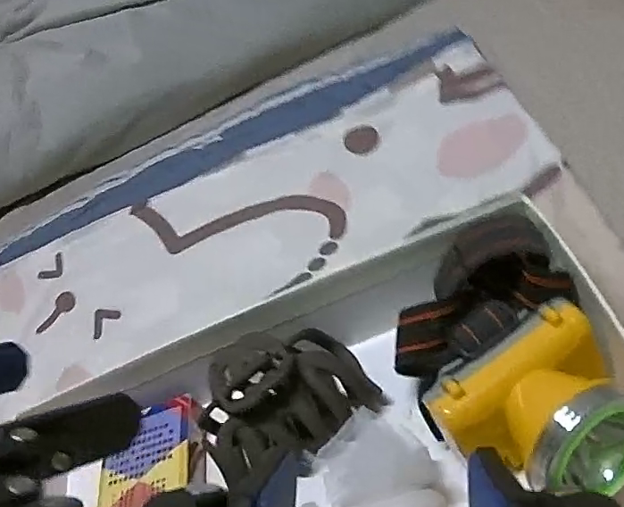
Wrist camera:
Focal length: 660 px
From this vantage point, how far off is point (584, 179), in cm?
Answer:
About 39.0 cm
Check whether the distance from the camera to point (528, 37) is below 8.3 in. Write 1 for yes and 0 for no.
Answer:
0
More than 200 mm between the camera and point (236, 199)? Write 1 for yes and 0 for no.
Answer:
1
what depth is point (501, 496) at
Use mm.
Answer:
About 99 mm
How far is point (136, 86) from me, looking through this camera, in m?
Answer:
About 0.640 m
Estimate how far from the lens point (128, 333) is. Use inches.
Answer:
About 17.5 in
